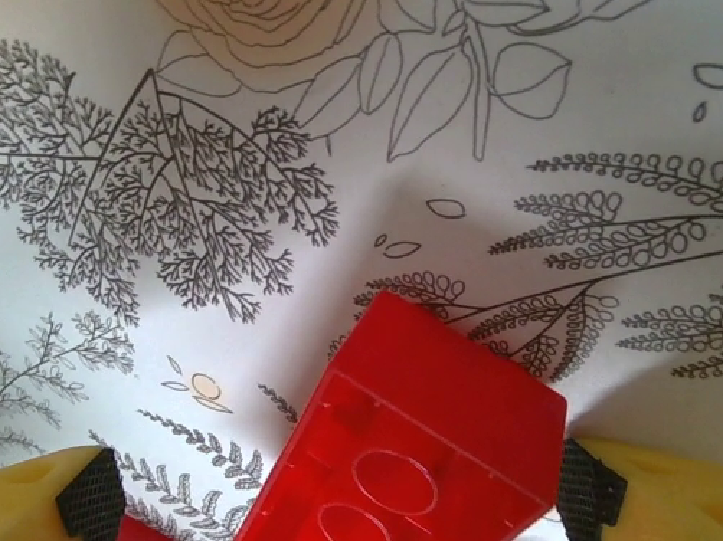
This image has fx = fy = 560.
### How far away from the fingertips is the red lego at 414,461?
~2.2 cm

